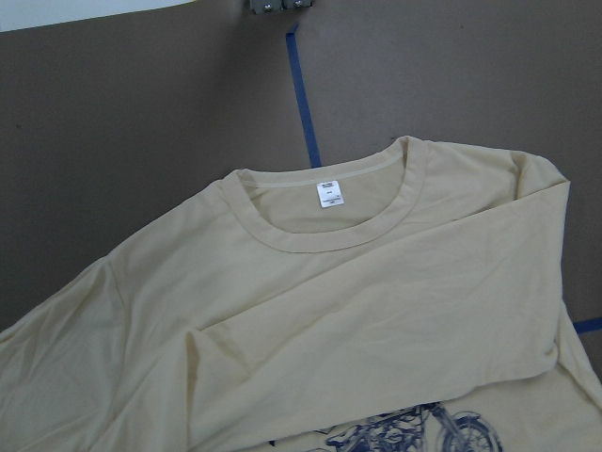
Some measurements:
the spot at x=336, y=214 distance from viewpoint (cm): 40
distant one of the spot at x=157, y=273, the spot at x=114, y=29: spot at x=114, y=29
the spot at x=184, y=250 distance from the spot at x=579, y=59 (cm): 45
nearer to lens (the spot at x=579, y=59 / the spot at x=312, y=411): spot at x=312, y=411
